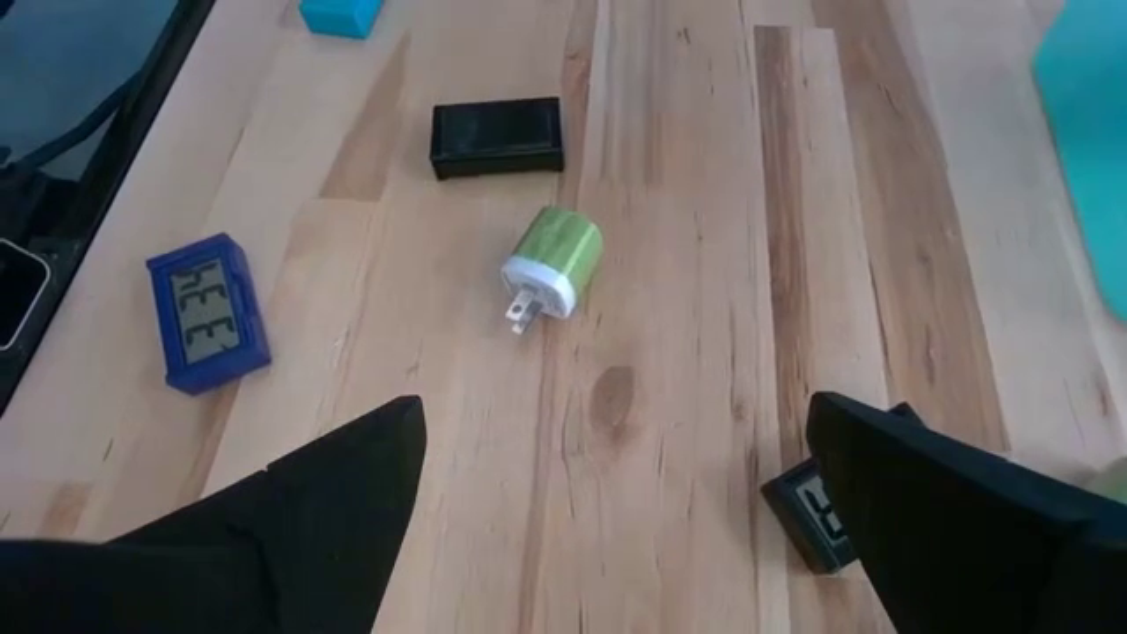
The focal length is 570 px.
Which sits further from the lens, the black block seen at <497, 136> or the green-and-white plug seen at <550, 261>?
black block
narrower than 2 in, the green-and-white plug seen at <550, 261>?
yes
Give me a length estimate for the green-and-white plug seen at <550, 261>. Answer in inches. Digits only.
2.2
How far into the scene is the blue little clock seen at <208, 309>, counting from the camera? Answer in inches. Digits only.
9.4
